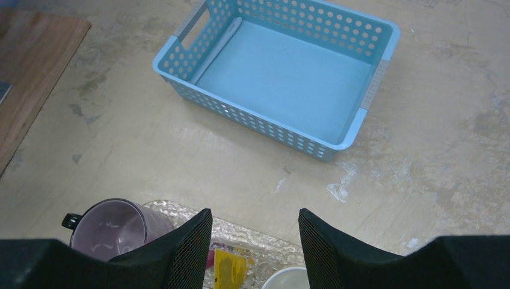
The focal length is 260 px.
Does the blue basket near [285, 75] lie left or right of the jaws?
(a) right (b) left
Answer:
(a) right
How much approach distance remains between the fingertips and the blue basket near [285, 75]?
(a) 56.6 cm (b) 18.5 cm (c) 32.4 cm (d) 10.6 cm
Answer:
(c) 32.4 cm
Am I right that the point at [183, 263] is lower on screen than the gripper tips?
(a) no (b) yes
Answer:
(b) yes
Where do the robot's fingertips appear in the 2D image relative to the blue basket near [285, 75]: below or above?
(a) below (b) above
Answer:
(a) below
